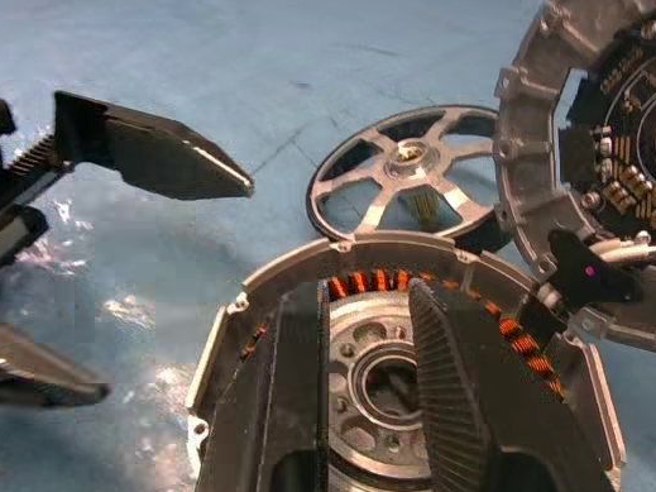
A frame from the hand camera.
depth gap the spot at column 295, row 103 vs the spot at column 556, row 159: 0.156 m
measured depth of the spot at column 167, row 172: 0.166 m
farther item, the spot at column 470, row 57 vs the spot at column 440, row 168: The spot at column 470, row 57
